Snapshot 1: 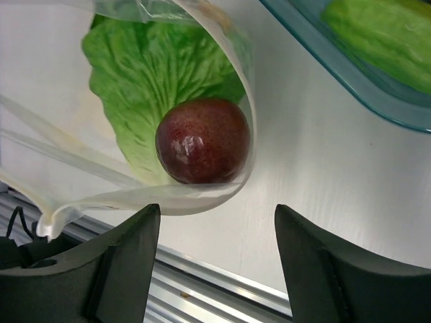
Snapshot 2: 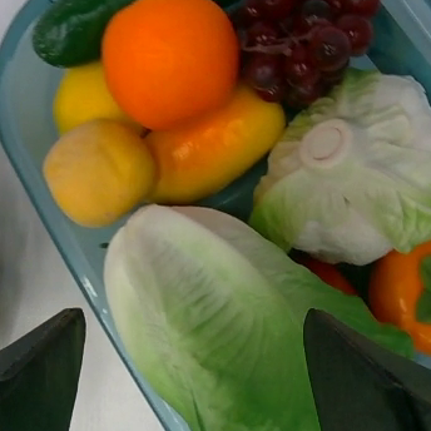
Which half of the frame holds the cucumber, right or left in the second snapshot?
Left.
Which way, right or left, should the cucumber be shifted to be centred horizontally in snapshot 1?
Left.
